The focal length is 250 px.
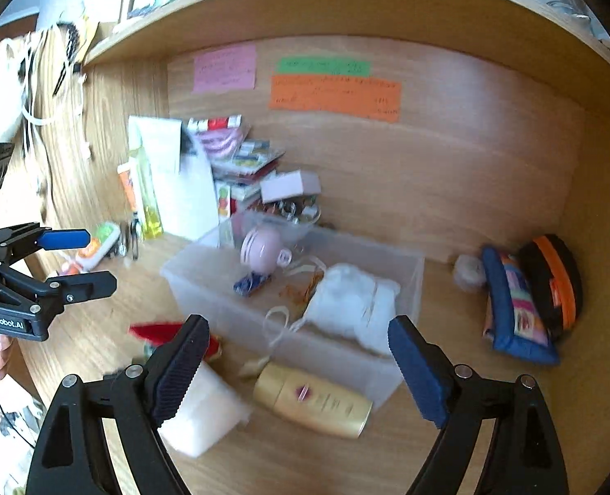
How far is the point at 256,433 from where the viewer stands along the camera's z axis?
17.1 cm

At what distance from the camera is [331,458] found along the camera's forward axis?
0.507 feet

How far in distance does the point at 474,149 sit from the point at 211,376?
1.335 feet

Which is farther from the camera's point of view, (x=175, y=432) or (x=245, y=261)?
(x=245, y=261)

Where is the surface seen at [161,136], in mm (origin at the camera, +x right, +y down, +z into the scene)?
(-195, -153, 282)

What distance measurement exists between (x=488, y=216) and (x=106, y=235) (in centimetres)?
63.7

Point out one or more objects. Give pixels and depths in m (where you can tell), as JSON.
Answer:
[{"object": "blue pouch", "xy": [515, 308]}, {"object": "white drawstring pouch", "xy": [353, 304], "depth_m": 0.241}, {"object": "gold bottle", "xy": [314, 399], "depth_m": 0.182}, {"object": "clear plastic bin", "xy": [326, 358]}, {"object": "orange-black case", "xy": [556, 279]}, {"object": "white block", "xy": [203, 411], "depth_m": 0.144}]

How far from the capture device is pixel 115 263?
1.126 ft

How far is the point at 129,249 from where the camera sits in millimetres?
377

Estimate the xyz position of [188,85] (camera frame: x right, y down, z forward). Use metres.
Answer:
(-0.229, -0.324, 0.389)

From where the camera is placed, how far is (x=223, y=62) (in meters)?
0.34

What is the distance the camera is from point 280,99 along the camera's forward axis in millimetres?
355

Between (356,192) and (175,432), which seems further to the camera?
(356,192)

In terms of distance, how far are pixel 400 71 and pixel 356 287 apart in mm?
296

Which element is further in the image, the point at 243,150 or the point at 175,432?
the point at 243,150

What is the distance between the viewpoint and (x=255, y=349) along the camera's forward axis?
23.7cm

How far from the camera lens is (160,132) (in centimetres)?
27.8

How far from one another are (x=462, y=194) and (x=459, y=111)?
12.3 centimetres
